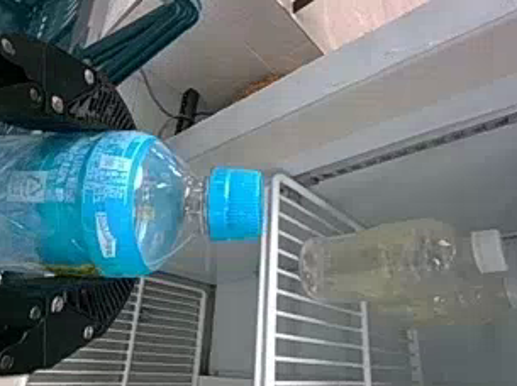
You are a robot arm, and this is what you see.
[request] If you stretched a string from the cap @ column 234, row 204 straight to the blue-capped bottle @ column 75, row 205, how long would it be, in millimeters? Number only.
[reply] 61
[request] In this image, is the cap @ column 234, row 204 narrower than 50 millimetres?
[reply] yes
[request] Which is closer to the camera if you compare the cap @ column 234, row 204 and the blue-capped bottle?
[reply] blue-capped bottle
